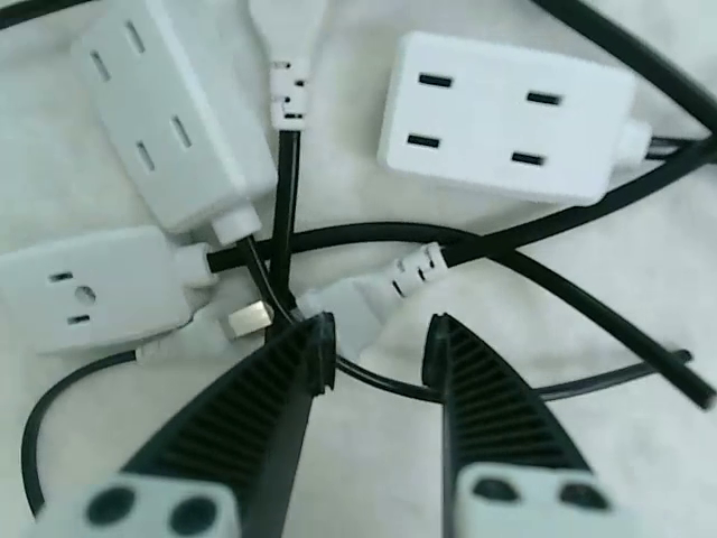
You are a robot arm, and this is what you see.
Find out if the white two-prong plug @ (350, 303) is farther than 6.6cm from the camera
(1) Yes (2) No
(1)
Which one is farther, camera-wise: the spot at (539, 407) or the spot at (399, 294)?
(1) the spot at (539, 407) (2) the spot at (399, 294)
(2)
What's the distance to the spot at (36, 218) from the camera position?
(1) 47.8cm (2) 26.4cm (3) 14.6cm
(3)
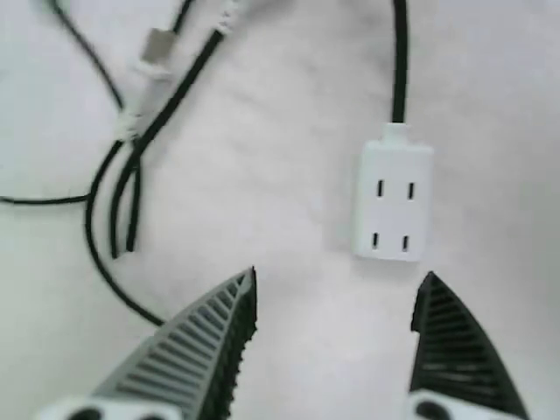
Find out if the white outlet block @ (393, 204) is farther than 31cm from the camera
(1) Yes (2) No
(2)
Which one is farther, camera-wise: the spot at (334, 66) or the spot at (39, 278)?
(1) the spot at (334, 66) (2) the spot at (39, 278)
(2)
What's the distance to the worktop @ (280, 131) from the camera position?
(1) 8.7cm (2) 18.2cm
(2)
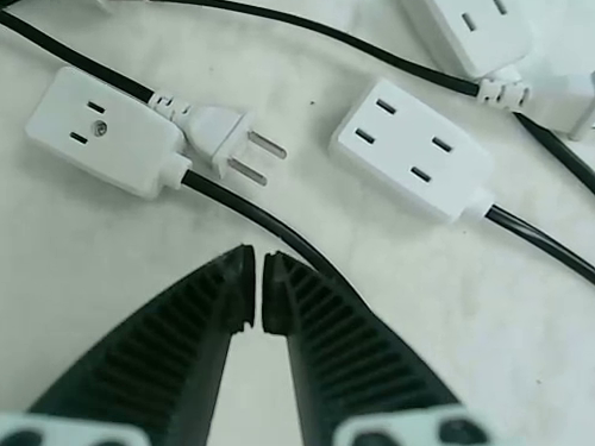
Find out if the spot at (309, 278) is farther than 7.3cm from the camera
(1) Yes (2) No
(1)
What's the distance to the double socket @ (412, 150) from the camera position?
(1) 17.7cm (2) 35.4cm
(1)
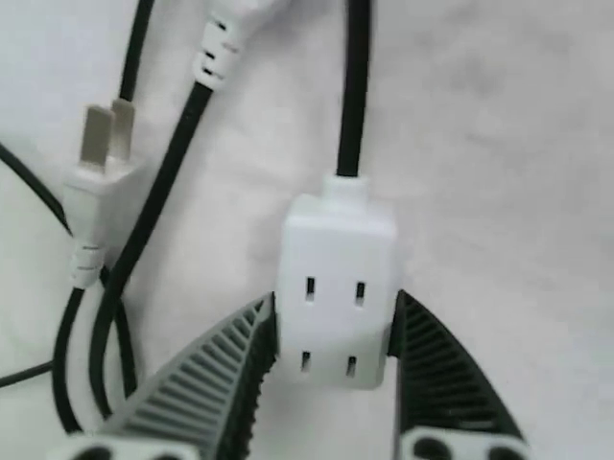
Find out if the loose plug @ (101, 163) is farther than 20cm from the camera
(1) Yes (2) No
(2)
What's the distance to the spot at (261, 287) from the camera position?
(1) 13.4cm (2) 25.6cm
(1)
